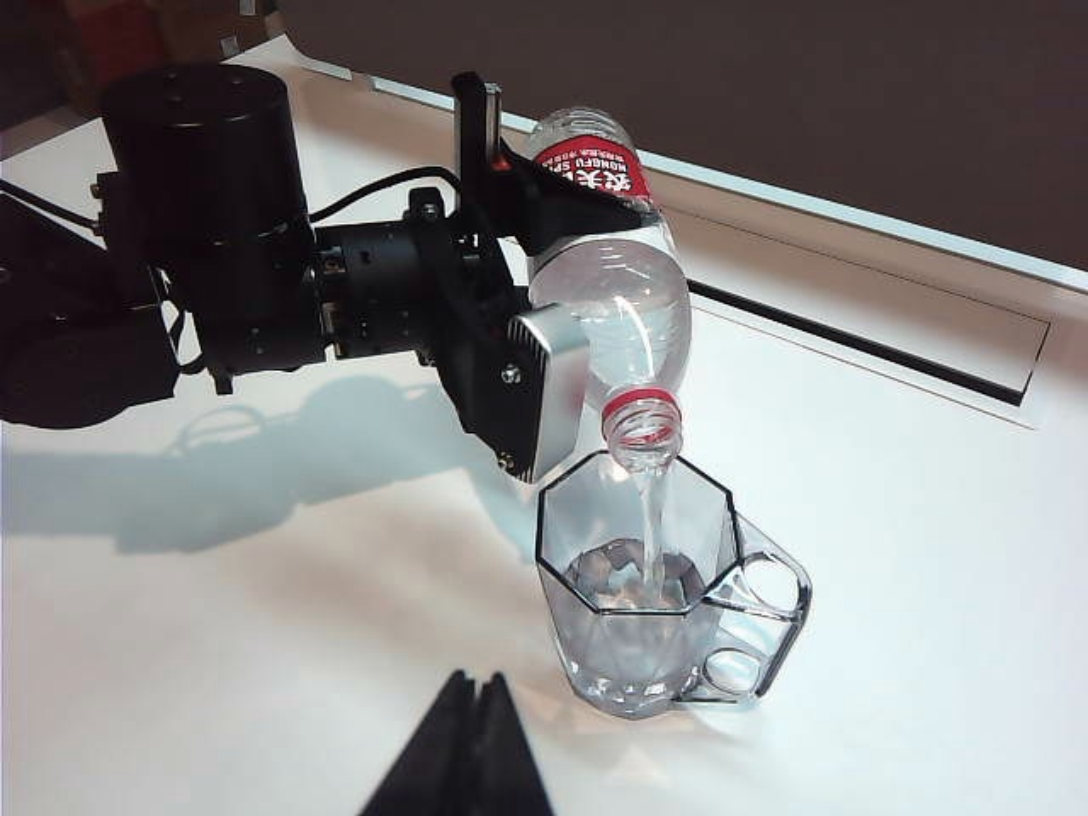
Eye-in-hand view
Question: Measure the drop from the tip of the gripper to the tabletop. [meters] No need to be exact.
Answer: The tips are 0.25 m up.

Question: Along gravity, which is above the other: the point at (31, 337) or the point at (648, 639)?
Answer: It's the point at (31, 337).

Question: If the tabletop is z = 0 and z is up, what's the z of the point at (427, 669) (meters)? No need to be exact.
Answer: Its height is 0.00 m.

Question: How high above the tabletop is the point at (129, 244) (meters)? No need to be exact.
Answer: Its height is 0.19 m.

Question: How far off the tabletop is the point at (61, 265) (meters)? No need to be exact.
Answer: It's 0.18 m up.

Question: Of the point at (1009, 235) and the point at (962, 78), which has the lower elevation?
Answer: The point at (1009, 235) is lower.

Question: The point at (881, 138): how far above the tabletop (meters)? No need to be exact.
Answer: Its height is 0.08 m.

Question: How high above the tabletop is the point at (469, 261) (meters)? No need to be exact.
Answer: It's 0.17 m up.

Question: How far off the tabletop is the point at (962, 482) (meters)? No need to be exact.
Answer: Its height is 0.00 m.

